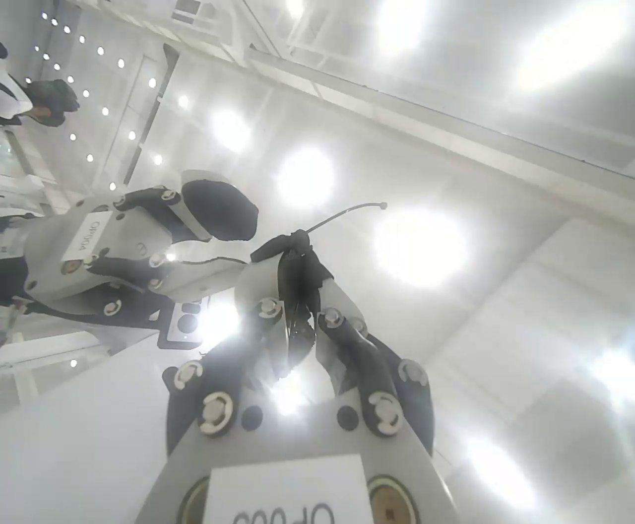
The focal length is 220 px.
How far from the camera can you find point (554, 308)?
10.686ft

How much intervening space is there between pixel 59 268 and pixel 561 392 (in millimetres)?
5294

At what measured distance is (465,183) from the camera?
11.558ft

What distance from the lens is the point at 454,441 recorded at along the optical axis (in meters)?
3.826

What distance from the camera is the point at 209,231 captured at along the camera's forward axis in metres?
0.140

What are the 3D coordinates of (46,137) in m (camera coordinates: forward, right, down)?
(5.546, -6.479, -3.068)

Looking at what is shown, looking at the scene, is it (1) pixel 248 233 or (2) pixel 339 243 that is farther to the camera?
(2) pixel 339 243

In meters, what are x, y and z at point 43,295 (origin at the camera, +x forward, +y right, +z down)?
(0.116, -0.137, 0.018)

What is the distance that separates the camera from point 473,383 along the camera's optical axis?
3.696 m

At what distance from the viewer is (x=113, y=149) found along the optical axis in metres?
5.428

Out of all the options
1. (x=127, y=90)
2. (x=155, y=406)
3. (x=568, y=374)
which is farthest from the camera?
(x=127, y=90)

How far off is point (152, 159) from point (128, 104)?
54.99 inches

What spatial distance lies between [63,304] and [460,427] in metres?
5.417

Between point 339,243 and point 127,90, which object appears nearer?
point 339,243

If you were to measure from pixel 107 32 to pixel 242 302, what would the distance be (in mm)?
8591

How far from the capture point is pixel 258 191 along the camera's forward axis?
180.67 inches

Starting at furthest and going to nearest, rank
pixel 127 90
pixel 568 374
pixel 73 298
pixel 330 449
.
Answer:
1. pixel 127 90
2. pixel 568 374
3. pixel 73 298
4. pixel 330 449

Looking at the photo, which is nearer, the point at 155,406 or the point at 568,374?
the point at 155,406

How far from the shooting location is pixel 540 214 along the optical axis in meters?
3.219

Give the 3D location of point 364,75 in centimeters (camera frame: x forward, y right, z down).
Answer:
(354.6, 95.2, -296.0)

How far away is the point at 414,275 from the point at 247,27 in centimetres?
586.5

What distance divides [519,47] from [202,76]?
548.1 cm

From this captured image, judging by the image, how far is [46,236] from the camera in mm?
132
